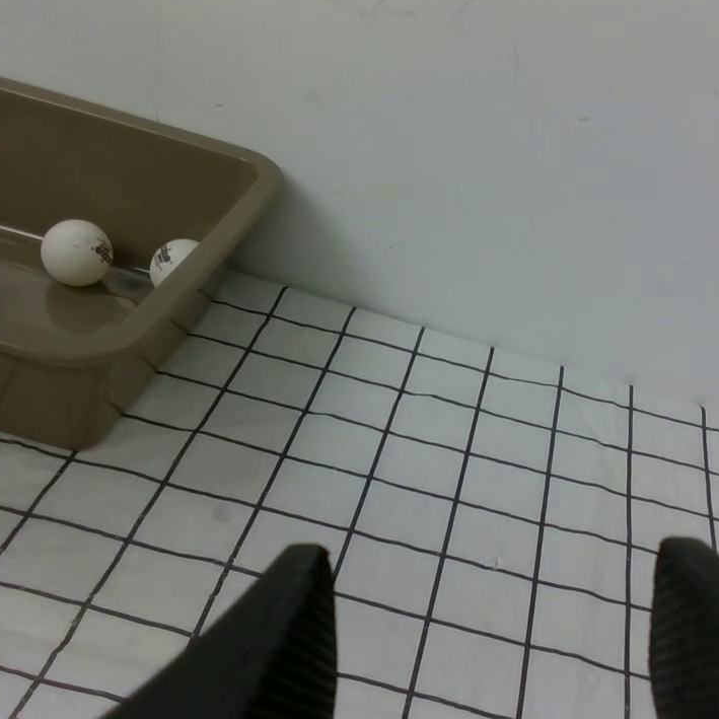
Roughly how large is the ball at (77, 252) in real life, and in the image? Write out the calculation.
Physical size ≈ 3.9 cm
Endpoints: (77, 220), (77, 286)
Apparent size = 286 - 220 = 66 px
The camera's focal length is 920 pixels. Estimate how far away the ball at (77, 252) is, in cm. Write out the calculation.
Distance from the camera = focal length × physical size / apparent size = 920 × 3.9 / 66 = 54.4 cm
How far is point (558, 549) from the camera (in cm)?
47.8
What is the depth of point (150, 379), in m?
0.509
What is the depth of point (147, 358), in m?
0.484
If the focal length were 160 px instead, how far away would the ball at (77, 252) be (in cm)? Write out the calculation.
Distance from the camera = focal length × physical size / apparent size = 160 × 3.9 / 66 = 9.5 cm
